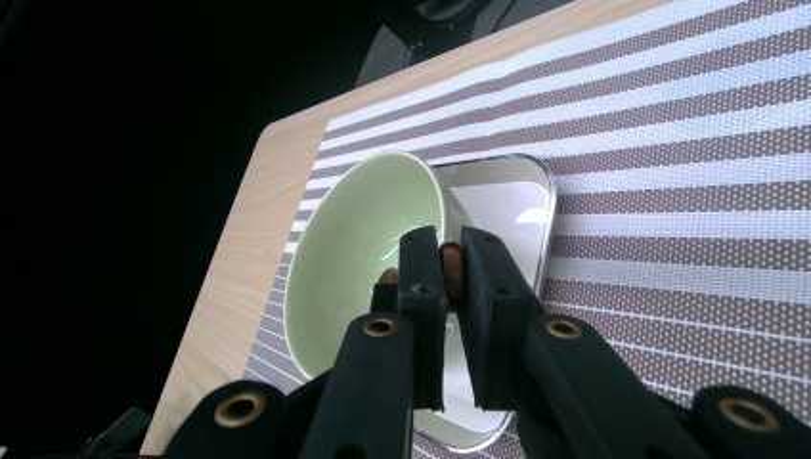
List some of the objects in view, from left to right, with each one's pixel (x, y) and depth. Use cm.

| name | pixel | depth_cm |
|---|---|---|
| light green bowl | [350, 240] | 26.3 |
| white rectangular tray | [513, 197] | 23.5 |
| striped placemat | [676, 138] | 18.6 |

